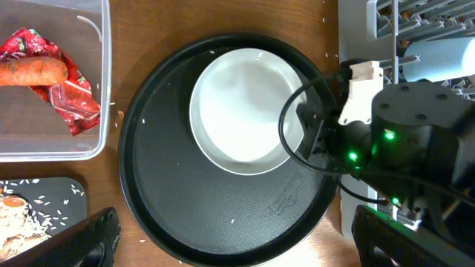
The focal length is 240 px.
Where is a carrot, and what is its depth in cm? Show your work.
Location: (40, 70)
Opposite edges: (33, 57), (33, 84)
Span in pixels = 84 - 57 = 27 px
Actual span ≈ 3.0 cm
Depth = focal length * actual span / span in pixels = 240 * 3.0 / 27 = 26.7 cm
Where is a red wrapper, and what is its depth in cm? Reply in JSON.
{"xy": [68, 96], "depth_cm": 29.2}
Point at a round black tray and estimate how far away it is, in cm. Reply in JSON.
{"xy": [223, 219], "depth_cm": 37.8}
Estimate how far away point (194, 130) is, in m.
0.341
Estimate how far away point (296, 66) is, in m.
0.396
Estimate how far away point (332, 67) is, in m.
0.428
